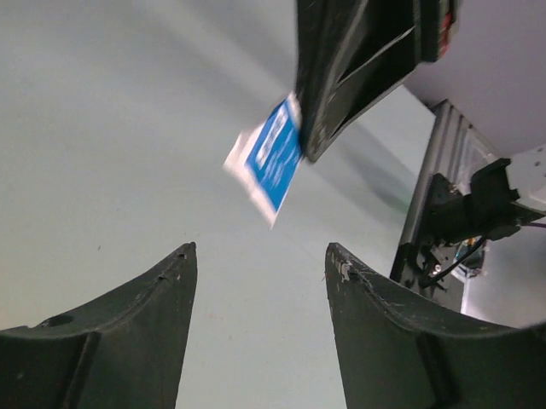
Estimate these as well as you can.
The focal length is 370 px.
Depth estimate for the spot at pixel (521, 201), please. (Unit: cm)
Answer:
It's roughly 44.5 centimetres from the lens.
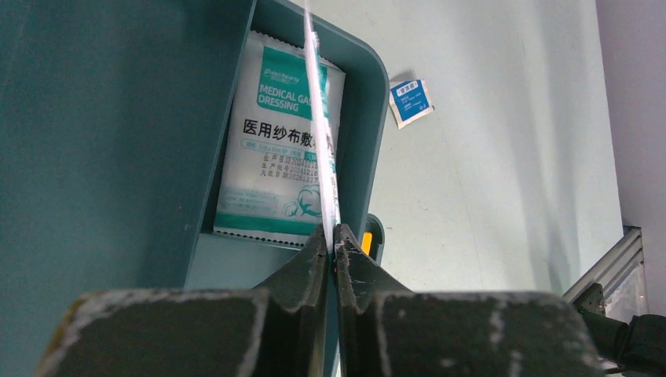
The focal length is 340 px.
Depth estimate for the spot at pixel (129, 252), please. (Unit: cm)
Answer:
It's roughly 14.2 centimetres from the lens.
